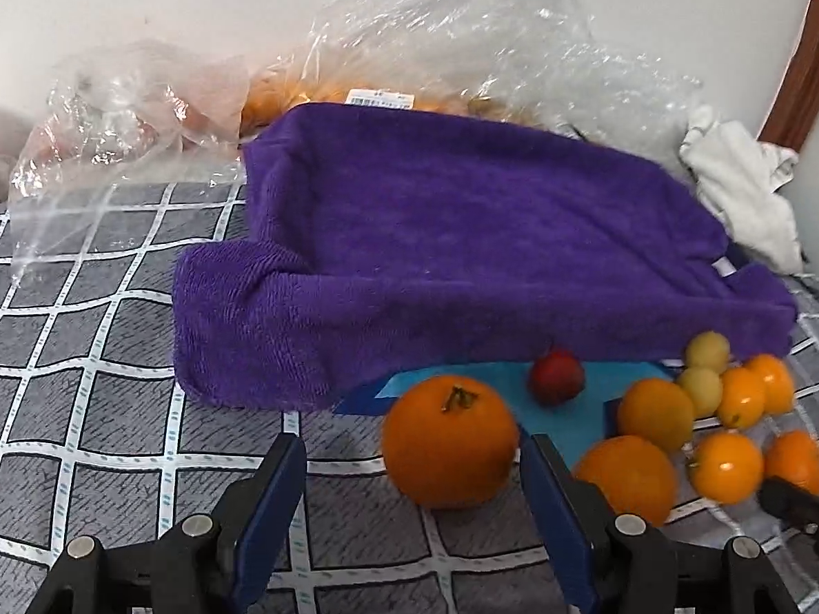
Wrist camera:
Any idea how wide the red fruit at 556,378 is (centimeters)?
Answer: I'd say 2.4 centimeters.
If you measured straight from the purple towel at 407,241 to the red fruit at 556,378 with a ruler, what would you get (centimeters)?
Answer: Roughly 11.0 centimeters.
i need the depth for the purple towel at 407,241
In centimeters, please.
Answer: It's about 22.3 centimeters away.
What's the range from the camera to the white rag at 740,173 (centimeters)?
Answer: Estimated at 32.1 centimeters.
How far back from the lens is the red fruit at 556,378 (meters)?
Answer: Roughly 0.159 meters from the viewpoint.
